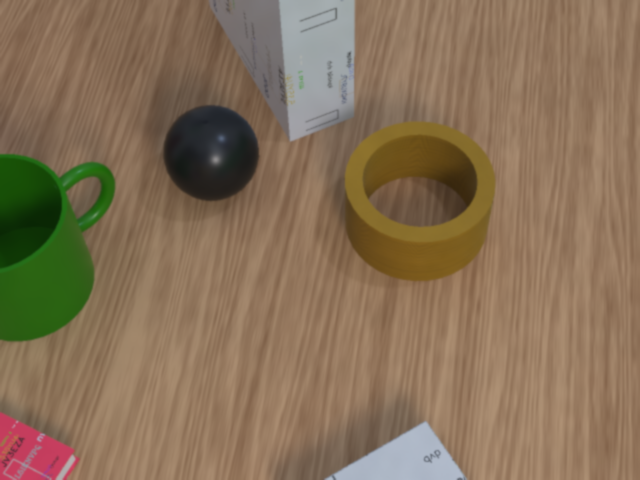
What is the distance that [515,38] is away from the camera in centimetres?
82.6

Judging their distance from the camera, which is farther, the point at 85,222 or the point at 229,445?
the point at 85,222

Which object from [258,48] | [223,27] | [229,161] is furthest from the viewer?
[223,27]

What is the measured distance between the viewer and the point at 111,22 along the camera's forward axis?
2.779 feet

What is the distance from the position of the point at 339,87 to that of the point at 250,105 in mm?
81

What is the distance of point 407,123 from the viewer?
71.9cm

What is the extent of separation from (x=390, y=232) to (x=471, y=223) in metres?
0.05

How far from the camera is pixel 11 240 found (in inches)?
28.64

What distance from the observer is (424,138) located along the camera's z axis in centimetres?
71.6

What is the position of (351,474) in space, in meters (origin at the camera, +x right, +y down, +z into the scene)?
(0.018, 0.135, 0.604)

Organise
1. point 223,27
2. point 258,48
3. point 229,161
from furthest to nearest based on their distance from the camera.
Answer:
point 223,27, point 258,48, point 229,161

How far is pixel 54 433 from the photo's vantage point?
652 mm

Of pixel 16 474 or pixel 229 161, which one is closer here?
pixel 16 474

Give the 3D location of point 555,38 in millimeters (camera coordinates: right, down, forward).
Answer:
(186, -159, 825)

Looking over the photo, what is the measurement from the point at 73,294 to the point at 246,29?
0.23m

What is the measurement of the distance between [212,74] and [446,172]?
205 mm

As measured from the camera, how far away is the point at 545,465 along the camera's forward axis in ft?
2.07

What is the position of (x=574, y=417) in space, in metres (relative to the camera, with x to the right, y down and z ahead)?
(0.158, 0.110, 0.649)

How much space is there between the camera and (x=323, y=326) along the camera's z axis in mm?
688

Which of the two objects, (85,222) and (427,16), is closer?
(85,222)

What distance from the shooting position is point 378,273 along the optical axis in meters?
0.71

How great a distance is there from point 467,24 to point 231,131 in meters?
0.24

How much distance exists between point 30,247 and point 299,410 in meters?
0.22
